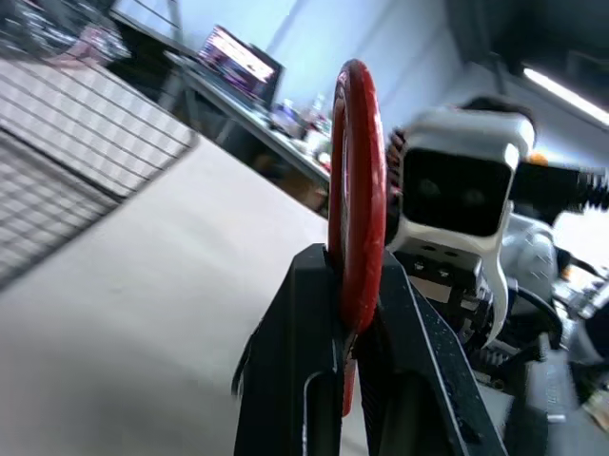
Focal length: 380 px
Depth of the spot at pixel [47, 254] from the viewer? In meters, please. 0.209
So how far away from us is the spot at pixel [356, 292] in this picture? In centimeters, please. 6.1
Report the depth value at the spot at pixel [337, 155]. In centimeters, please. 8.7
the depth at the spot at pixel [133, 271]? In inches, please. 9.5
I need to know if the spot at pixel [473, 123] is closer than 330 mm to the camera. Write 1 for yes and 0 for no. 1
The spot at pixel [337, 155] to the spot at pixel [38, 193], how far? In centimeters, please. 25.0
